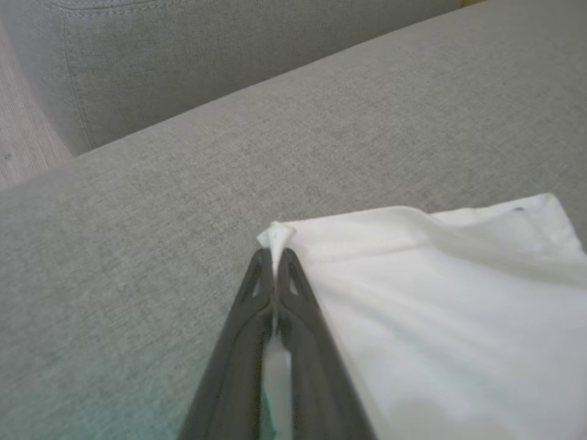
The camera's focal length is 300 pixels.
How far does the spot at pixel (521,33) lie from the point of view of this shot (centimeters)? 21.9
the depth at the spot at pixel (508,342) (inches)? 3.8
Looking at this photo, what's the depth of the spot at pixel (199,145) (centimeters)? 13.7
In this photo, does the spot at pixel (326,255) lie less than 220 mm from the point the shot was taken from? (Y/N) Y.
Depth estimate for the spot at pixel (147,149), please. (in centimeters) 13.5
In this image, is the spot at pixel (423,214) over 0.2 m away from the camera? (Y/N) N.
